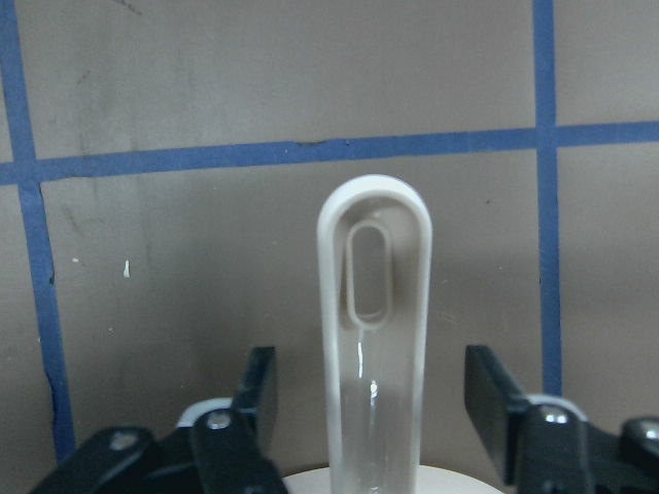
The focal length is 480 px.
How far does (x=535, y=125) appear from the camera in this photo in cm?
22.5

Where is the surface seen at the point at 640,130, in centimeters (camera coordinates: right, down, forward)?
(14.4, -5.5, 22.8)

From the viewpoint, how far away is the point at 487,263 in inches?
9.05

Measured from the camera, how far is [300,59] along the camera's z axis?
0.714 feet

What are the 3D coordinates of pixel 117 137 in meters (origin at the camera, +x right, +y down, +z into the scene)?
(-0.099, -0.049, 0.217)

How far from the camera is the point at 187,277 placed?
22.4 cm

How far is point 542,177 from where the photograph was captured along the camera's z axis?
228 mm

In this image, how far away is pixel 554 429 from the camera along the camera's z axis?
99 mm

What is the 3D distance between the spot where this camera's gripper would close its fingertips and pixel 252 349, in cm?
8.5

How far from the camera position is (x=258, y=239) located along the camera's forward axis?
0.735 ft

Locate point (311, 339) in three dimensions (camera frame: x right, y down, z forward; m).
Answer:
(-0.012, 0.044, 0.229)

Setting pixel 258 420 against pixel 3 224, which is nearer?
pixel 258 420

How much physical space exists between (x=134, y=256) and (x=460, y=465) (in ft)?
0.61

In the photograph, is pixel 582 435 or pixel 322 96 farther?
pixel 322 96

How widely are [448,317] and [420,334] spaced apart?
1.6 cm

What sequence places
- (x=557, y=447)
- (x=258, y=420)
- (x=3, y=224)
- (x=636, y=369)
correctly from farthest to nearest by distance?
(x=636, y=369)
(x=3, y=224)
(x=258, y=420)
(x=557, y=447)

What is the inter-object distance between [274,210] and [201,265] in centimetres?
4.2

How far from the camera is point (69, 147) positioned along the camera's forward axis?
0.22 m

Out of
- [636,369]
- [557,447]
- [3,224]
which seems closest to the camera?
[557,447]

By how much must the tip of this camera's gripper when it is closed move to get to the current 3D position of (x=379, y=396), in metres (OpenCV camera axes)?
(0.008, 0.033, 0.069)

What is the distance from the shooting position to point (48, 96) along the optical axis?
214 millimetres

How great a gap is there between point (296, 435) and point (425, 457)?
0.07 meters

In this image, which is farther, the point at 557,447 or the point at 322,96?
the point at 322,96

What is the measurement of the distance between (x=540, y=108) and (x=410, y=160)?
6.5 centimetres

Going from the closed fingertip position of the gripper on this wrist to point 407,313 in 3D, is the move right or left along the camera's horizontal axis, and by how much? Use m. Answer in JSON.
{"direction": "right", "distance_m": 0.022}

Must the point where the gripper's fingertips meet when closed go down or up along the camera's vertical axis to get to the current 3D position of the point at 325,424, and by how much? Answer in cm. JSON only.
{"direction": "down", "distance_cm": 4.8}

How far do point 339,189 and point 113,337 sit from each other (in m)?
0.13
